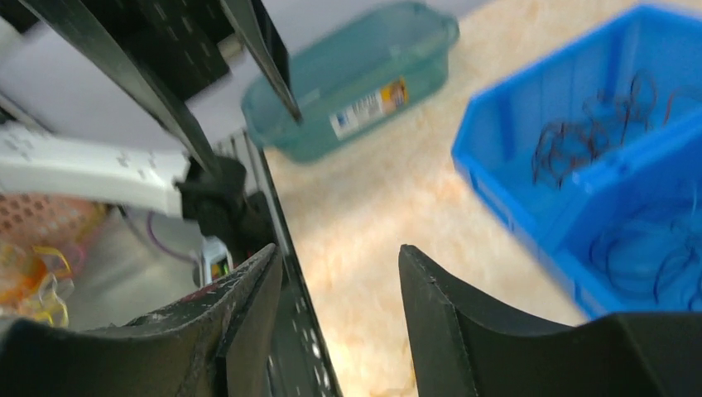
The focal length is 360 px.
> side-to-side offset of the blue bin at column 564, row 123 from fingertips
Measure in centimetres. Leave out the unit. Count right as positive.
+25.6
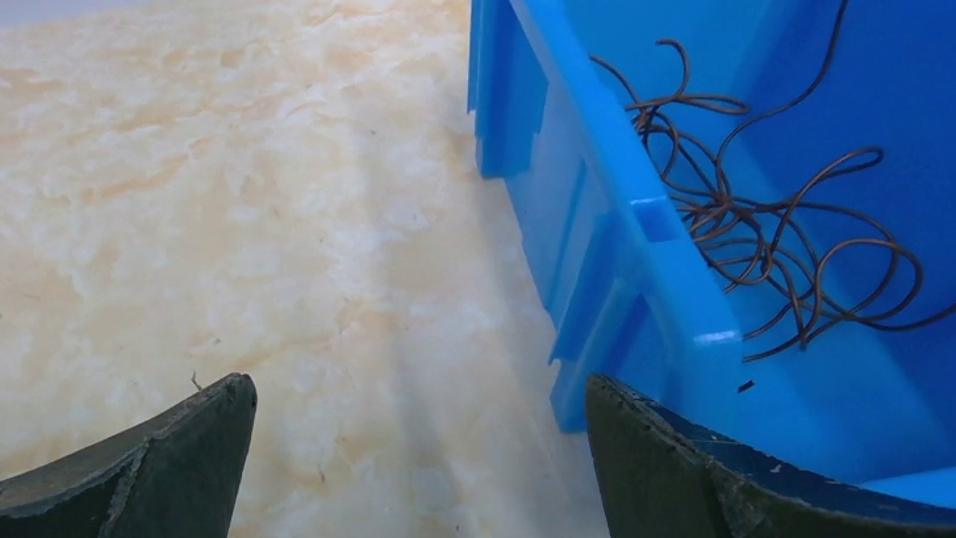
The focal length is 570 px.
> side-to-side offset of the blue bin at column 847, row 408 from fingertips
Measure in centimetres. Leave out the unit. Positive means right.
+16.3
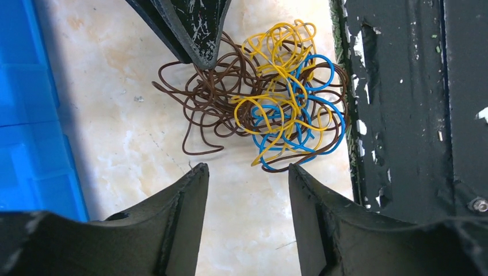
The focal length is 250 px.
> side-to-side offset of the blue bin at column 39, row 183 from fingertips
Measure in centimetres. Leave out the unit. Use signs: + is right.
-15.4
